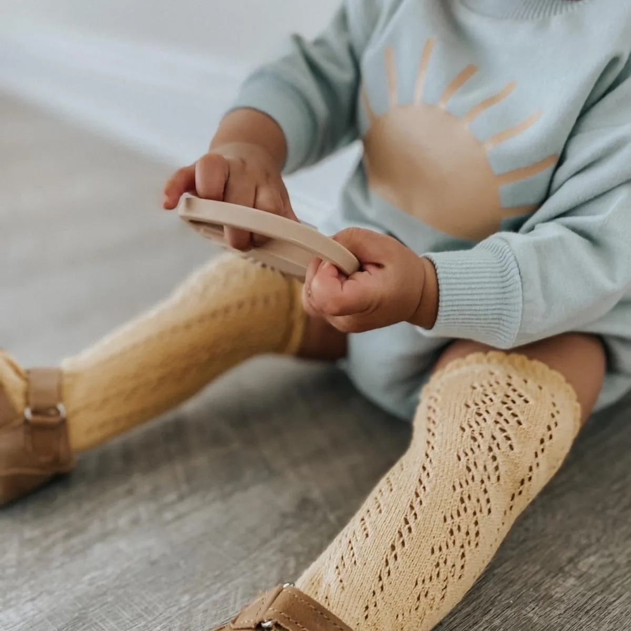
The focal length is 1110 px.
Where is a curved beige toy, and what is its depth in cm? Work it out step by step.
Position in the image: (273, 226)
Endpoints: (179, 206), (359, 267)
Size in pixels = sqrt((359 - 179)^2 + (267 - 206)^2) = 190 px
Real size ≈ 9.3 cm
Distance = focal length * real size / size in pixels = 1110 * 9.3 / 190 = 54.3 cm
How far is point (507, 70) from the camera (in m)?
0.642
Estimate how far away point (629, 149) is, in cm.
59.4
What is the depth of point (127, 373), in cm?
68.3
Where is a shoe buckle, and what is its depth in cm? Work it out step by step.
Position in the image: (45, 416)
Endpoints: (24, 417), (65, 414)
Size in pixels = sqrt((65 - 24)^2 + (417 - 414)^2) = 41 px
Real size ≈ 2.4 cm
Distance = focal length * real size / size in pixels = 1110 * 2.4 / 41 = 65.0 cm
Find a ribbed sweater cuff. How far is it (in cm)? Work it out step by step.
Position in the image: (479, 294)
Endpoints: (473, 248), (485, 343)
Size in pixels = sqrt((485 - 473)^2 + (343 - 248)^2) = 96 px
Real size ≈ 5.0 cm
Distance = focal length * real size / size in pixels = 1110 * 5.0 / 96 = 57.8 cm
